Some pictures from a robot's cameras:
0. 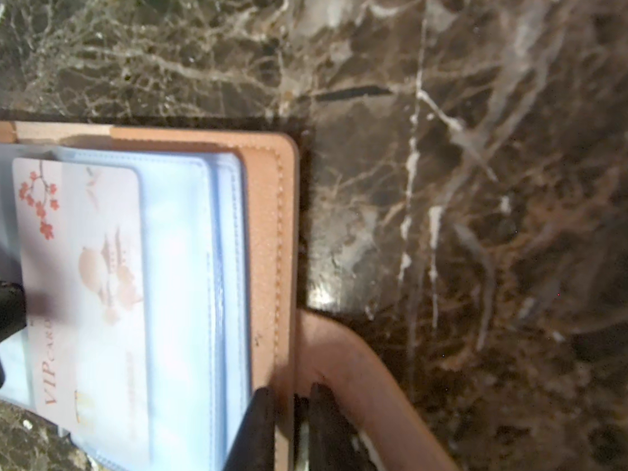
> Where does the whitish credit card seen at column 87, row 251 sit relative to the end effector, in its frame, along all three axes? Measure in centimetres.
Left: 5.9 cm / up: 2.2 cm / forward: 3.2 cm
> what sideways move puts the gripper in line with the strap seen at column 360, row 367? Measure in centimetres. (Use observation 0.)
Right: 1.7 cm
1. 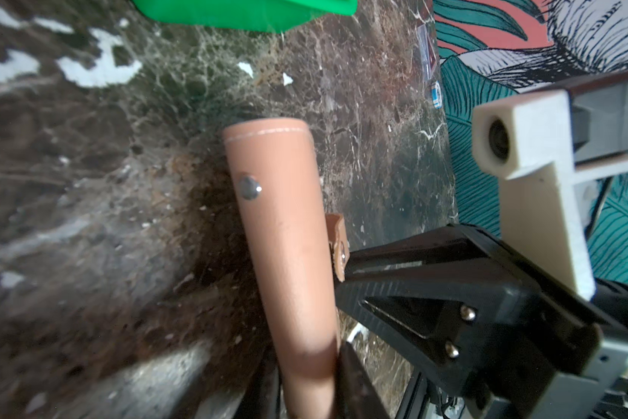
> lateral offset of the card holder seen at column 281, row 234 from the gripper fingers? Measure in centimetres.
Left: 0.7 cm
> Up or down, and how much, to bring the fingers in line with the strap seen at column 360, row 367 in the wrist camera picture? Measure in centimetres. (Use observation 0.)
Up: 1.5 cm
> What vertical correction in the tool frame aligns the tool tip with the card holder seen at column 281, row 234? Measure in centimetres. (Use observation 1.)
Up: 4.8 cm
